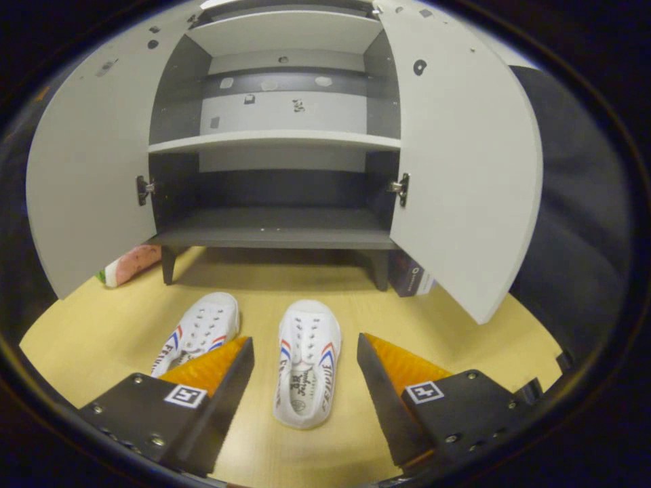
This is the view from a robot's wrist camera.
Prompt: So how far away from us is the dark box at (409, 274) in this picture in mm?
Response: approximately 394mm

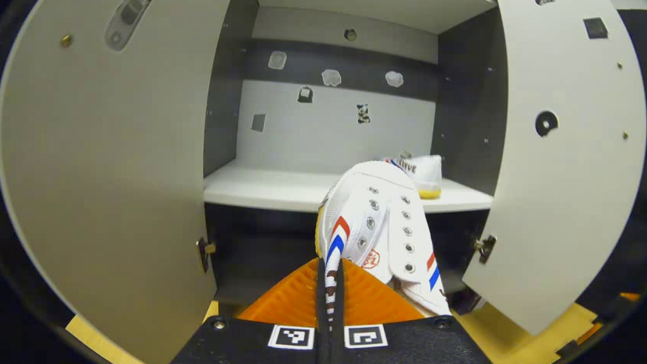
Prompt: So how far away from us is the spot at pixel (228, 122) in this picture in mm?
Response: approximately 459mm

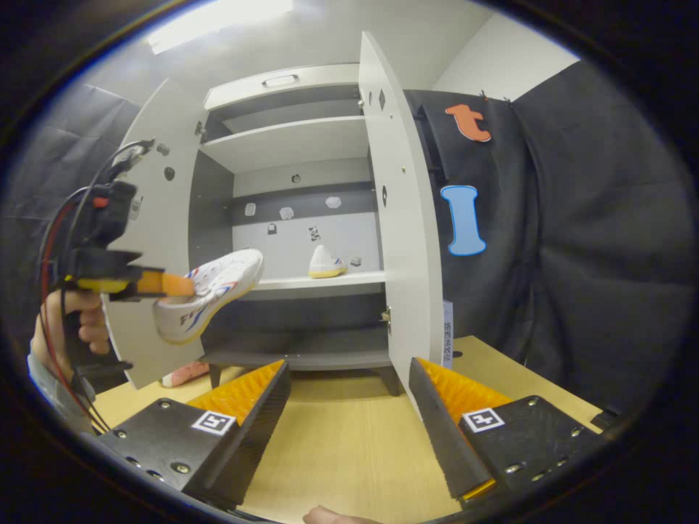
Prompt: So how far away from us is the spot at pixel (160, 279) in this picture in mm?
Response: approximately 184mm

